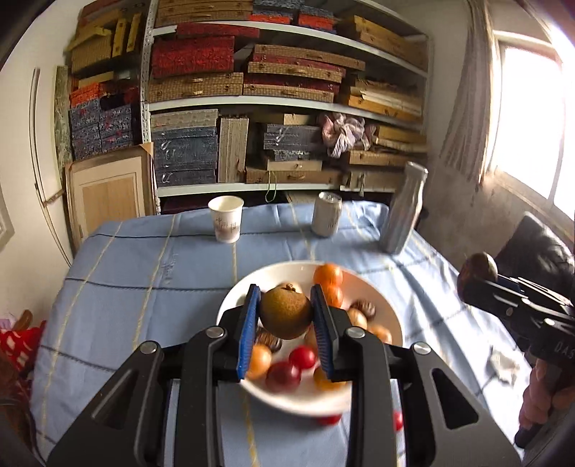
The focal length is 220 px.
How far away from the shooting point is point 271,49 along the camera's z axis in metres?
0.93

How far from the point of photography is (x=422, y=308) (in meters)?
0.34

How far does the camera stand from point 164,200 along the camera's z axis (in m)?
1.26

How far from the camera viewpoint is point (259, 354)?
21.4cm

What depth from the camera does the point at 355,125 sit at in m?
1.22

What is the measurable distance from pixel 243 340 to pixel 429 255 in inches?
21.44

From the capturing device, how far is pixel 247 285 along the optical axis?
0.33 meters

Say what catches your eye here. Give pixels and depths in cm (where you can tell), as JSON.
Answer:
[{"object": "white round bowl", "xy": [234, 302]}, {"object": "round brown rough-skinned fruit", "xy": [286, 315], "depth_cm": 10.4}]

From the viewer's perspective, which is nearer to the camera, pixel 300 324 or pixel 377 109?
pixel 300 324

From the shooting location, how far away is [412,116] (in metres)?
1.22

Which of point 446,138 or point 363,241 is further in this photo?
point 446,138

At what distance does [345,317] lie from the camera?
0.298 ft

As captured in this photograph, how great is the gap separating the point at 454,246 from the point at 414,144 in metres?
0.80

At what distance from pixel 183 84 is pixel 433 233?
1.97 m

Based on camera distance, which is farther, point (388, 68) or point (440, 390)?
point (388, 68)

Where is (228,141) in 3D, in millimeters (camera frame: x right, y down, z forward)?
(-326, -554, 1172)

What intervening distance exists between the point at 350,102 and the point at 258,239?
1.10m

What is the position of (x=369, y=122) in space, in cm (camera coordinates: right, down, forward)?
(57.9, -77.3, 127.6)
